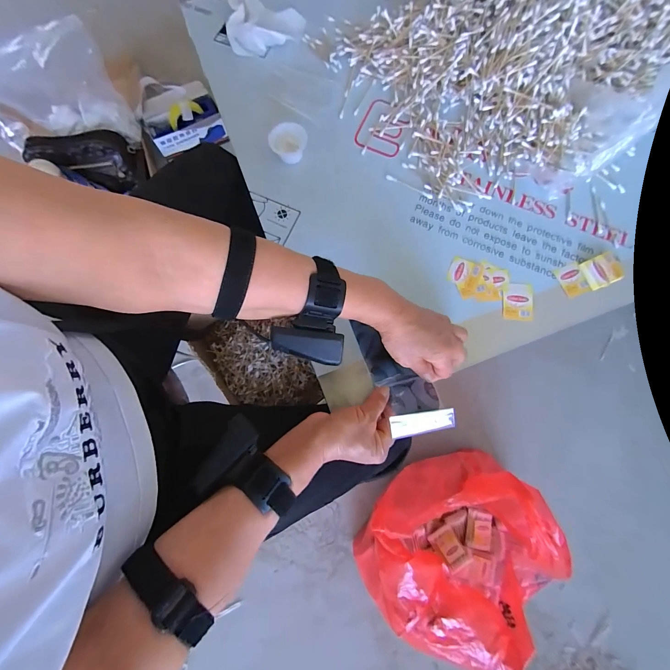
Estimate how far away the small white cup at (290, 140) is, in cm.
46.4
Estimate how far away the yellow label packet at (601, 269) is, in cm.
43.3
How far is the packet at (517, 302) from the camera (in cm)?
42.8
